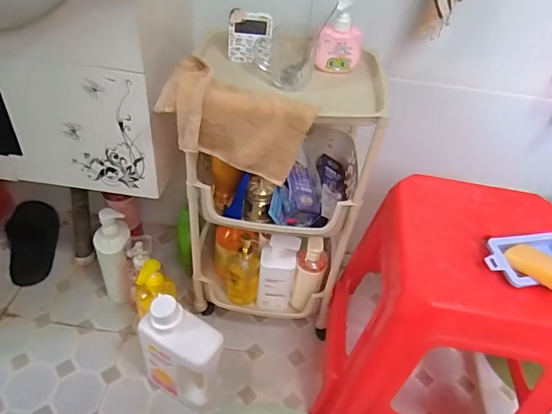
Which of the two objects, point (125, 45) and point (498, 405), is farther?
point (498, 405)

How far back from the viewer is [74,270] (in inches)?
44.02

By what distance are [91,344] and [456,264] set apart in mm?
778

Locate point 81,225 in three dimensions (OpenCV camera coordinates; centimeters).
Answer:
(-47.8, 4.5, 108.3)

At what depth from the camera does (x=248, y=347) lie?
1.012 m

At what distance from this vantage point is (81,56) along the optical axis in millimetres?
635

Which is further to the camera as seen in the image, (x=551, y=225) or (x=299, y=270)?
(x=299, y=270)

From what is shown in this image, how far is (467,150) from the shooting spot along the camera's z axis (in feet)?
3.299

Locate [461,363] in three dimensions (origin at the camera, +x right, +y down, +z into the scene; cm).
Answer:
(43.4, 36.7, 101.9)

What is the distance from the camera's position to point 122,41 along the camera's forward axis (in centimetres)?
60.9

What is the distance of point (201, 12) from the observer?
81.9cm

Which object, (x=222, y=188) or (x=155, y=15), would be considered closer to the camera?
(x=155, y=15)

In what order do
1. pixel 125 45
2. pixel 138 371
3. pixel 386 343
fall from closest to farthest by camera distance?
1. pixel 125 45
2. pixel 386 343
3. pixel 138 371

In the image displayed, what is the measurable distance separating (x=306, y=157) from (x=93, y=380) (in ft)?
2.098

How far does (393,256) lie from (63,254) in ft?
2.846

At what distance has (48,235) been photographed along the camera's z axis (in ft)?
3.811

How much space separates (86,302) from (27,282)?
171mm

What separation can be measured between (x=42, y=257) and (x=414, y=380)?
959 mm

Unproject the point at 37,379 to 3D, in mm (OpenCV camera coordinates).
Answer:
(-494, 357, 912)

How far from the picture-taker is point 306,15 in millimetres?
819

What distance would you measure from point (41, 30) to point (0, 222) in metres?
0.703

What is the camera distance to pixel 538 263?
0.596 m

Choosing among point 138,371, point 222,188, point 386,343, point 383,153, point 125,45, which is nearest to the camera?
point 125,45
